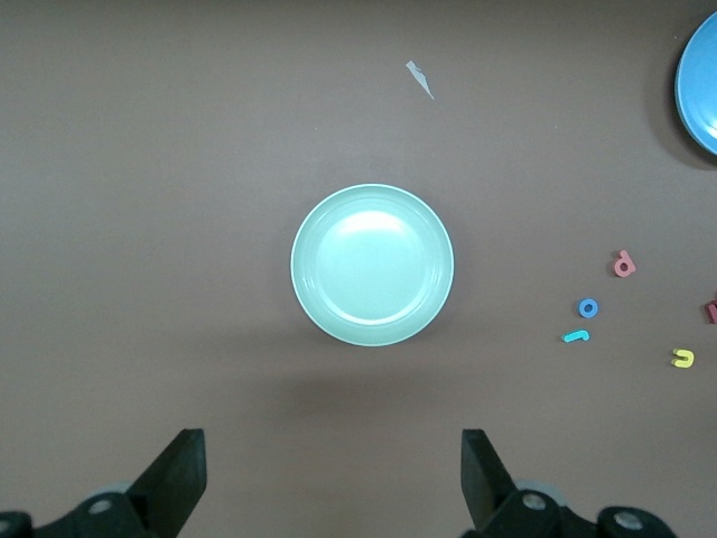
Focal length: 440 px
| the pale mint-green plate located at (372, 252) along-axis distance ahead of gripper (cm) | 38.8 |
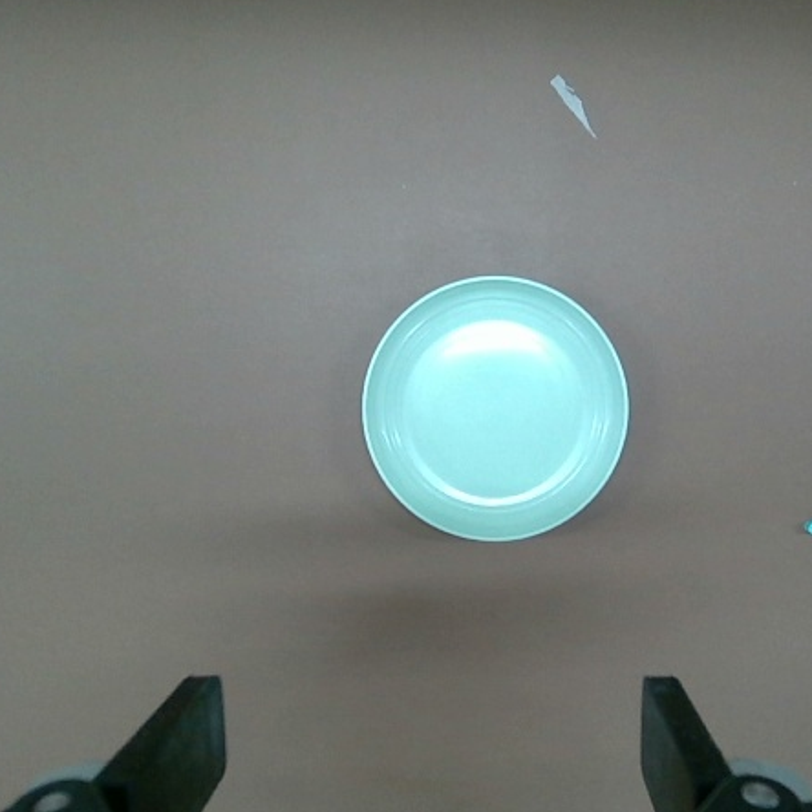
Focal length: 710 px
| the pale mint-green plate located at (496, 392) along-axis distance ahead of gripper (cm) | 38.8 |
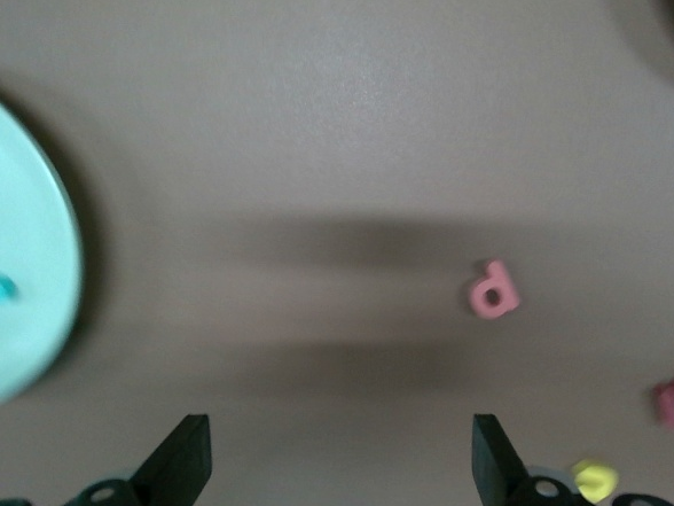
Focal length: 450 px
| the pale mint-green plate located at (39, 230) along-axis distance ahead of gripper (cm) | 8.8 |
